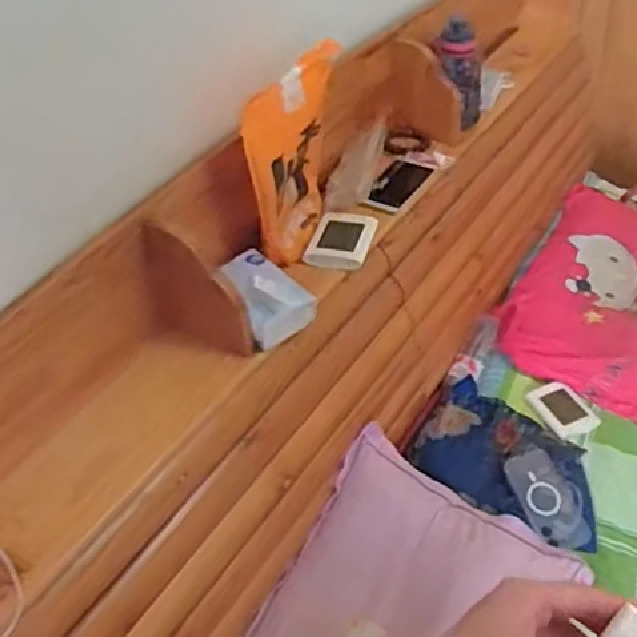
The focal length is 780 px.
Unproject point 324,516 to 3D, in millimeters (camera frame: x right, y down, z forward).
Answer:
(11, 293, 1172)

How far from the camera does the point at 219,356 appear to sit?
1045mm

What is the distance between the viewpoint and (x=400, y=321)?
1.292 metres

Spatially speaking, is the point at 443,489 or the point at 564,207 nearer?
the point at 443,489

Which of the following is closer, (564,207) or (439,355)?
(439,355)

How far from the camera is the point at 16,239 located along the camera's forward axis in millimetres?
933

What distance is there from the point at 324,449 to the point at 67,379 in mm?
399

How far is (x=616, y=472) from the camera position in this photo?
1.334 meters

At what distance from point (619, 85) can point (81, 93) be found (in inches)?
68.39

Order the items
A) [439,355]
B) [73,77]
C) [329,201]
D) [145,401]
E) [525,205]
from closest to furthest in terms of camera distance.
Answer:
[73,77] → [145,401] → [329,201] → [439,355] → [525,205]

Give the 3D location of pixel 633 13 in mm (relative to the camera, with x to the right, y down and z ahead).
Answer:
(856, -826, 2010)

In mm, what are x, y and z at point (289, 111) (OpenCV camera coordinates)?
(-37, -281, 1045)

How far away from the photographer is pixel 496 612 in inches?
17.36

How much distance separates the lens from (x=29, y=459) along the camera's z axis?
92.1cm

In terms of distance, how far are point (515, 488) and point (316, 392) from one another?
1.249 feet

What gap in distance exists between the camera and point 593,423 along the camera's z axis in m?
1.400

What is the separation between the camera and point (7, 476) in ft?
2.978

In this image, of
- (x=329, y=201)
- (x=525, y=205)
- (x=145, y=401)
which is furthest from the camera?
(x=525, y=205)

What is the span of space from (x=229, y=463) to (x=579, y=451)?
2.223 feet

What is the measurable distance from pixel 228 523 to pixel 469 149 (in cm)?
80.8

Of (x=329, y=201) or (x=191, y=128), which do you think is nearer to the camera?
(x=191, y=128)

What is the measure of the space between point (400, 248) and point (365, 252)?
114 millimetres

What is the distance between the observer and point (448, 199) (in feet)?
4.525
